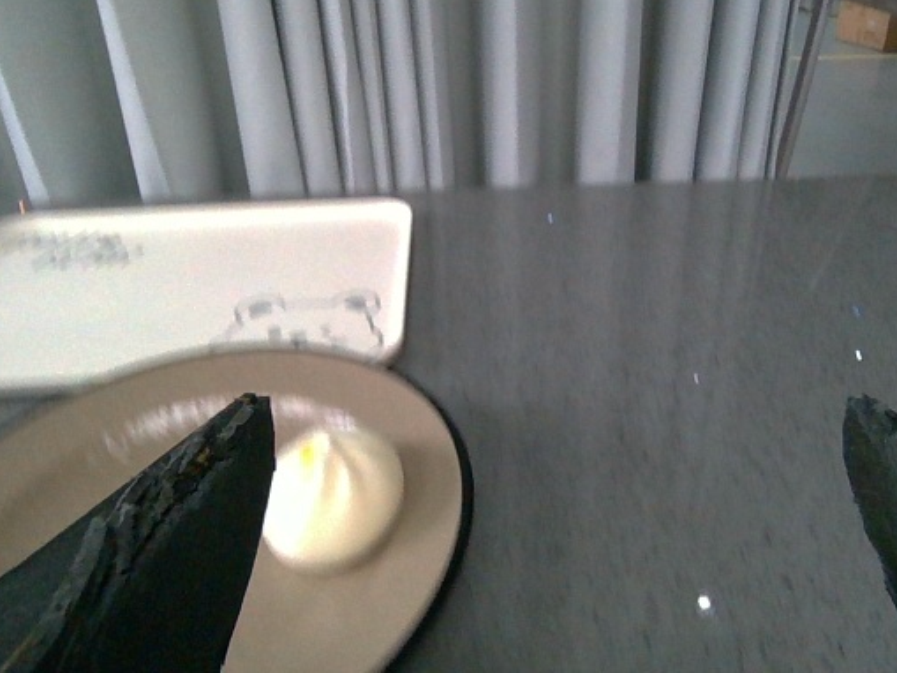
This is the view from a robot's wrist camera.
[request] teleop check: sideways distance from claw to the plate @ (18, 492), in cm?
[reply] 22.0 centimetres left.
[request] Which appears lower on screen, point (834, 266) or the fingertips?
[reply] The fingertips.
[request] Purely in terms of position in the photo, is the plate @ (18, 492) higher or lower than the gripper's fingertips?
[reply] Lower.
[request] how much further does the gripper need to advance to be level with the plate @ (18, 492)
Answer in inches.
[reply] 5.7 inches.
